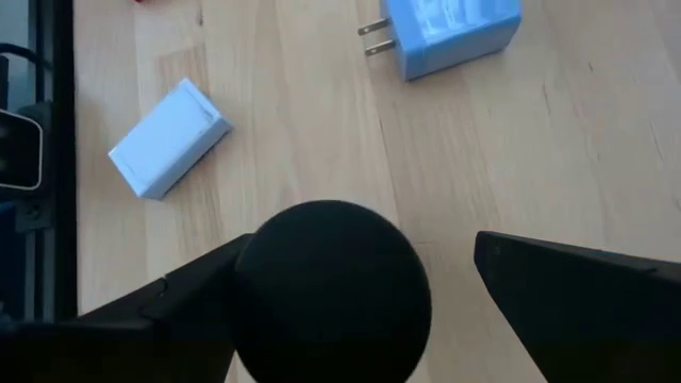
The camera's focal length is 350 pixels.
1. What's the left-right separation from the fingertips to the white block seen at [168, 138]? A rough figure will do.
Left 0.10 m.
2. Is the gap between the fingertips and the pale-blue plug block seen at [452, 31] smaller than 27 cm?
Yes.
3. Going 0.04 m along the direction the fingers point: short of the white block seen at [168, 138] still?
Yes.
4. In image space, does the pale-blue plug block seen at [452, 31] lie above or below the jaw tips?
Above.
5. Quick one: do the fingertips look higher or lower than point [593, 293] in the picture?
Higher.
